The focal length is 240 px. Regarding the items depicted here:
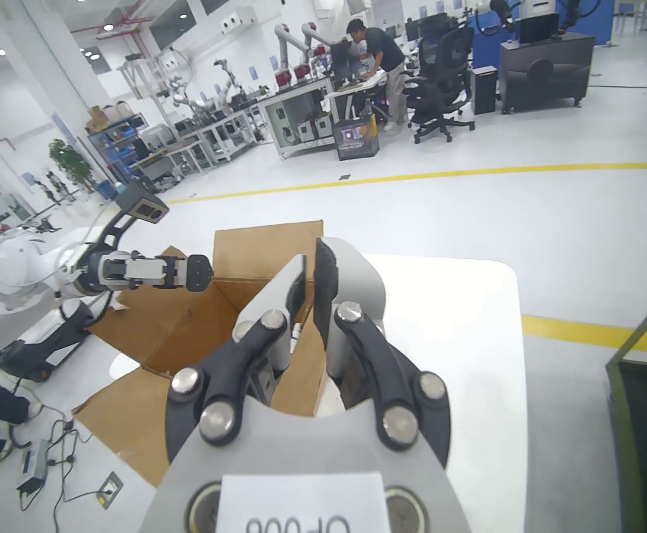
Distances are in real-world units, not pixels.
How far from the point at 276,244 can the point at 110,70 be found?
8050mm

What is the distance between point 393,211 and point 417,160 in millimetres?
948

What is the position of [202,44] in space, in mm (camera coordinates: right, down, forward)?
(-2650, -4869, 4714)

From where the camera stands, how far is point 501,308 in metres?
0.481

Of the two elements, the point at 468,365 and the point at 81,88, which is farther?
the point at 81,88

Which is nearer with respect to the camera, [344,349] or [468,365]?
[344,349]

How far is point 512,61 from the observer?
7.849ft

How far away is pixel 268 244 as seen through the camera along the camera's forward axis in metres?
0.498

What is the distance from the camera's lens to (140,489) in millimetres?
948

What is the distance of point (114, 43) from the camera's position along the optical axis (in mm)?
4797

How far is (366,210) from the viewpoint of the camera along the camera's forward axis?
6.771 feet

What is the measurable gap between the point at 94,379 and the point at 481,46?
17.100ft

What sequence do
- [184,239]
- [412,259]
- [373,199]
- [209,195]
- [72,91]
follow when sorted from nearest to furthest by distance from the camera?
1. [412,259]
2. [373,199]
3. [184,239]
4. [209,195]
5. [72,91]

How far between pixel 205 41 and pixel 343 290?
718.0cm

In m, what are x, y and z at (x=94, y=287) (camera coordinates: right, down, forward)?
(-0.306, 0.028, 0.299)

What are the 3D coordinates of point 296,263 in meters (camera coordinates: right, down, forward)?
(-0.015, -0.001, 0.123)

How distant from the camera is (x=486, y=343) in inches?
17.43

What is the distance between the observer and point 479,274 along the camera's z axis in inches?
21.84

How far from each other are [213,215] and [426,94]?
9.504 feet

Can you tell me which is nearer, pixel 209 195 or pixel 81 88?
pixel 209 195

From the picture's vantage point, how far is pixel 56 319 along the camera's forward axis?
1.599 metres

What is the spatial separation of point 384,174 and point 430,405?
104.03 inches

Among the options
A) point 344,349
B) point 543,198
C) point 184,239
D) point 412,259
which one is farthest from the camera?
point 184,239
